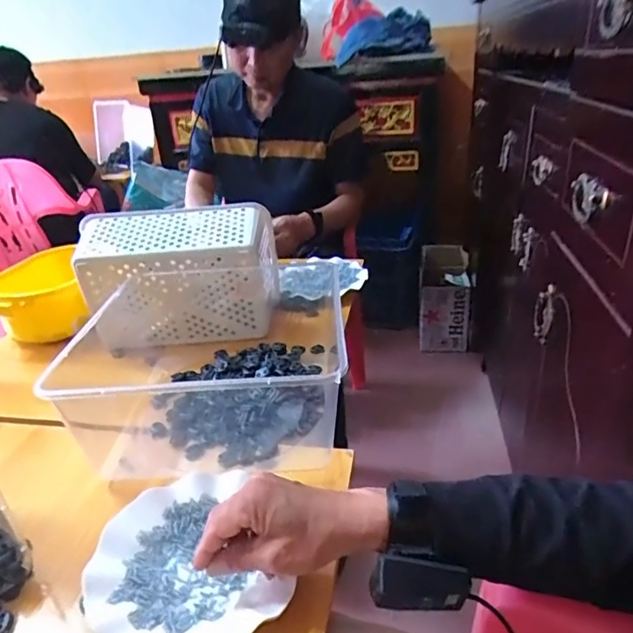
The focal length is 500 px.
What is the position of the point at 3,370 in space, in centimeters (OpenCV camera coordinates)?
(-50.7, 8.7, 81.2)

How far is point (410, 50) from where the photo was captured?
1.53 meters

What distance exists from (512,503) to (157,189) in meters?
1.61

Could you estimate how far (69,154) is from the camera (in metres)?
1.91

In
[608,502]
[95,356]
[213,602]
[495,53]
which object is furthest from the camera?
[495,53]

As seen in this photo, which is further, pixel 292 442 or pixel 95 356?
pixel 95 356

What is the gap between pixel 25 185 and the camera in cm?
162.2

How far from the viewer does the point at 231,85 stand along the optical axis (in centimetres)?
121.0

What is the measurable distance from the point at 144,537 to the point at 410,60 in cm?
155.3

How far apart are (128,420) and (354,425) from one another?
75.8 centimetres

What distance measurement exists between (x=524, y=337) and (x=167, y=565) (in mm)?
1471

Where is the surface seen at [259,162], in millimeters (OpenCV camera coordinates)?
(-149, -403, 1311)

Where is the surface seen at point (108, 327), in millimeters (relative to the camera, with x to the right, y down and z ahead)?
(-329, 18, 796)

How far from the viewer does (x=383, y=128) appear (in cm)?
161.6

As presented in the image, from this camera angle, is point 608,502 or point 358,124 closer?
point 608,502

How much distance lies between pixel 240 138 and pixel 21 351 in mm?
750

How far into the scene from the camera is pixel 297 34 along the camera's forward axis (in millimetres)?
1090

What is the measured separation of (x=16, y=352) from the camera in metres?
0.85

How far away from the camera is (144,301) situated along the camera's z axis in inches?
30.42

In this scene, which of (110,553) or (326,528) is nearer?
(326,528)

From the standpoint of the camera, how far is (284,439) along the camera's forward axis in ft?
1.99

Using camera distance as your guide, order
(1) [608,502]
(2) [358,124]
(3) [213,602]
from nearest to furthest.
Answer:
(1) [608,502] → (3) [213,602] → (2) [358,124]

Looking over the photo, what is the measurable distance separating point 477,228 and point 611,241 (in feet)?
3.43
